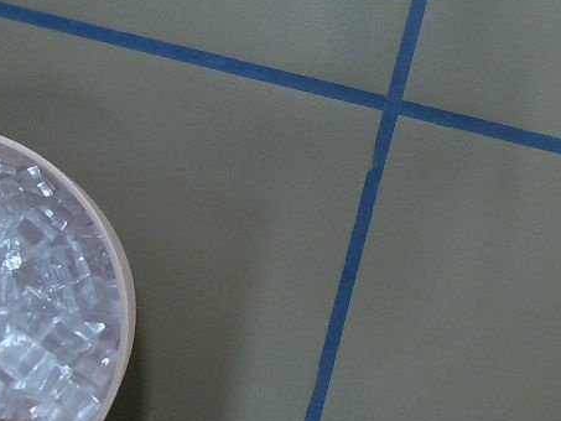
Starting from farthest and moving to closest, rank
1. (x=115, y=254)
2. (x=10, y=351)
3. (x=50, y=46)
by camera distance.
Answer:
(x=50, y=46)
(x=10, y=351)
(x=115, y=254)

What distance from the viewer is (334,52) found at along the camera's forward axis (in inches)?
15.11

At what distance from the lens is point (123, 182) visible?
390mm

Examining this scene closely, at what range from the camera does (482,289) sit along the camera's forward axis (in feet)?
1.22

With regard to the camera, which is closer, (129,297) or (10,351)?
(129,297)

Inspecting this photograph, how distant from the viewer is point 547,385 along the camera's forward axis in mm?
368

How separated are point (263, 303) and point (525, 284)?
0.17m

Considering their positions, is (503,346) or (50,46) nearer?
(503,346)

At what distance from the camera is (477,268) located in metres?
0.37

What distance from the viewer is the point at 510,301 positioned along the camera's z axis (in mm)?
371

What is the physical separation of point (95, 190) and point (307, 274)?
0.502 ft

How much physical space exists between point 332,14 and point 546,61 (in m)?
0.14

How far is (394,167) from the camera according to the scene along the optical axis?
0.38 metres

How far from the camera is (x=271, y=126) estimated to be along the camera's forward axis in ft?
1.26

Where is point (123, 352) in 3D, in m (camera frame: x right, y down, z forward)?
(-0.080, 0.072, 0.293)

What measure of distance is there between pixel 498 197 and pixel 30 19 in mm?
336

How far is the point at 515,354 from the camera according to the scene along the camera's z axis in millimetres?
370

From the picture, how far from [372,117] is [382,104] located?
0.41 inches

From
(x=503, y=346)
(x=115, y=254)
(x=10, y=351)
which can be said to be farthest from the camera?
(x=503, y=346)

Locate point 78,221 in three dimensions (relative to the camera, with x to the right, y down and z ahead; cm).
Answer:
(-11.6, 0.6, 33.5)

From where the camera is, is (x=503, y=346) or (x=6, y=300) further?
(x=503, y=346)

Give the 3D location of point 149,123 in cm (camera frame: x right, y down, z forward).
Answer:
(-8.8, -5.8, 39.0)

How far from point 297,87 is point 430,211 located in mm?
121
